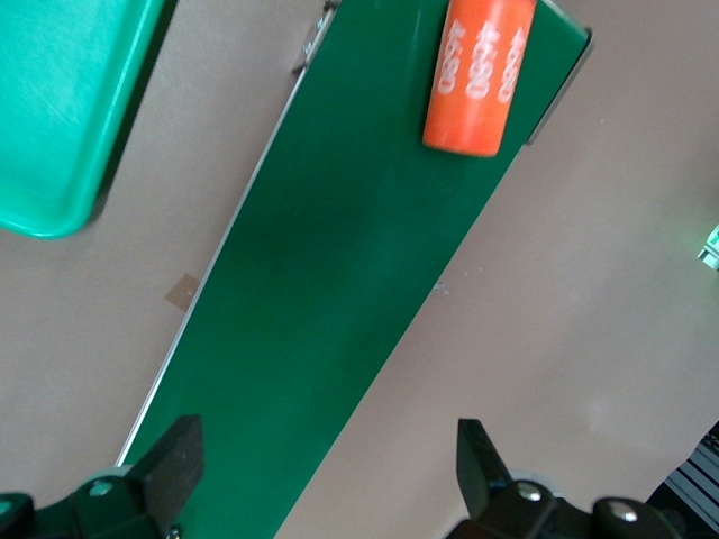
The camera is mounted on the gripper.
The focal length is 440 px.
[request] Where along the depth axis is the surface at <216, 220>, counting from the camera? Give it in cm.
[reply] around 33.5cm
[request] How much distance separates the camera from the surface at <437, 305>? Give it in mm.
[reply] around 419mm
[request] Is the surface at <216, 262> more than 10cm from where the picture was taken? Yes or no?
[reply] yes
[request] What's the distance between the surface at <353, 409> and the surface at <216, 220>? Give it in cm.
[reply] around 18.4cm
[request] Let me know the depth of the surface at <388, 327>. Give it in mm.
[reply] around 325mm
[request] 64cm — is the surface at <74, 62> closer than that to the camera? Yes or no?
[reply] yes
